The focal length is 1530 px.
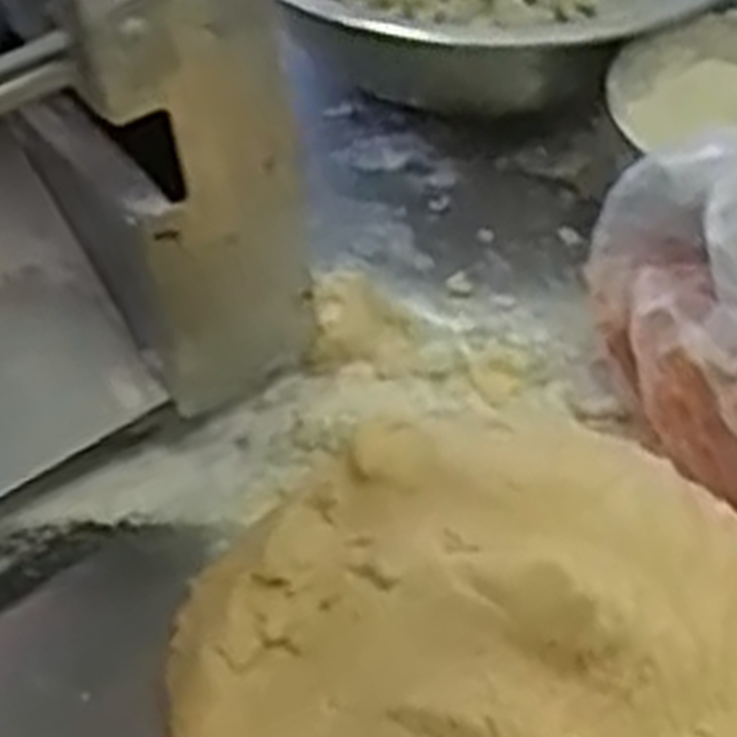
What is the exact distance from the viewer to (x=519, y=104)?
0.889m

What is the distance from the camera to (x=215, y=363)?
72.7 centimetres

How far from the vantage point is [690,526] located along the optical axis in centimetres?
63.8

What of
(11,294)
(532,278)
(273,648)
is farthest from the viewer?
(532,278)

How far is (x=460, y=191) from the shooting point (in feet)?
2.911

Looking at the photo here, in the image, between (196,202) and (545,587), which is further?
(196,202)

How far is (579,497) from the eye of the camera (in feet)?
2.055

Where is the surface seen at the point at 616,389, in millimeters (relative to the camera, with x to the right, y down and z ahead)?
(129, 11, 785)

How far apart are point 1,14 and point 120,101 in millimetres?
60

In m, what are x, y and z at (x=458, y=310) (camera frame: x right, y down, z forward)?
(0.049, -0.032, 0.830)

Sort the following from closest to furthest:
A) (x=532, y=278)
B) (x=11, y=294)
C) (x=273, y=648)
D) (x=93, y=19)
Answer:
(x=93, y=19) → (x=273, y=648) → (x=11, y=294) → (x=532, y=278)

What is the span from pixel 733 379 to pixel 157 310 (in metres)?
0.264

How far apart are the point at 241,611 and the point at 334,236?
0.293 meters

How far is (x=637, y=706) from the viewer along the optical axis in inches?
22.53

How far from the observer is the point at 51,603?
0.730m

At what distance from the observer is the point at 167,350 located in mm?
711

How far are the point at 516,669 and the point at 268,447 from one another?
0.236 metres

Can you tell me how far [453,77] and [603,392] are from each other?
0.212 metres

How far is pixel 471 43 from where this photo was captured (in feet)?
2.714

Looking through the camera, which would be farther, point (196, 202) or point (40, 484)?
point (40, 484)

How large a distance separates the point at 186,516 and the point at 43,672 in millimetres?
101

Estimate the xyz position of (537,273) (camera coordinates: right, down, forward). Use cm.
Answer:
(9.5, -5.3, 85.1)

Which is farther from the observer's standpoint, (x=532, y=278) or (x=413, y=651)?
(x=532, y=278)
